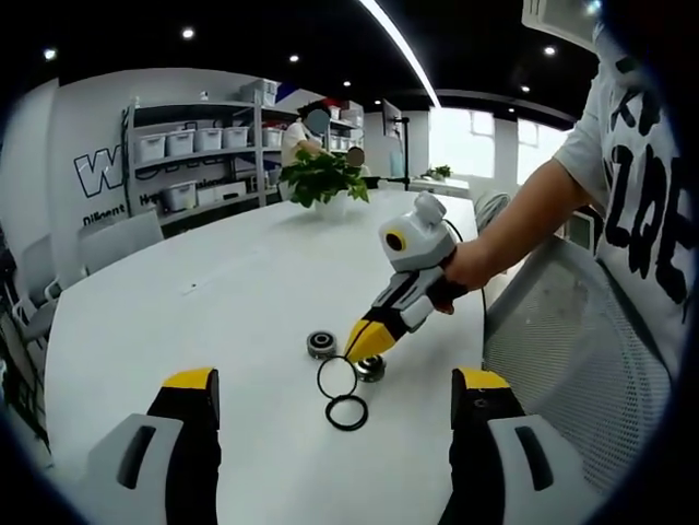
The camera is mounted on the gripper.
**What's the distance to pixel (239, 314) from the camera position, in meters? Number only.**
0.376

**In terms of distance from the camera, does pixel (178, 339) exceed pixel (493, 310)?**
no

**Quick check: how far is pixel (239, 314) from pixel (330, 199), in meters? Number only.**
0.644

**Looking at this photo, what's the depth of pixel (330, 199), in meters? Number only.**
0.900

